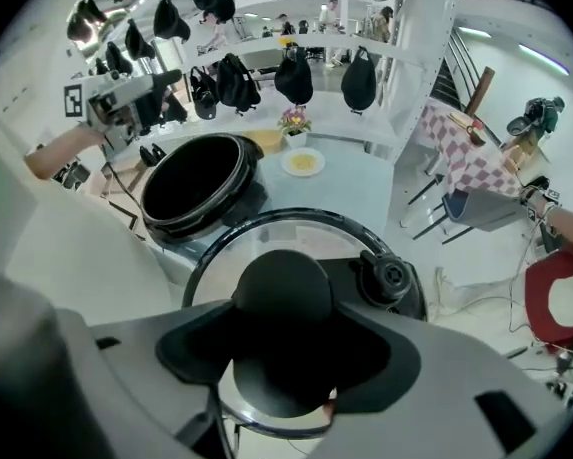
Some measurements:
the surface at (190, 228) distance from viewpoint (centimetres) = 20
the surface at (341, 191) distance from viewpoint (centimetres) = 44
the surface at (368, 225) distance from viewpoint (centimetres) = 39
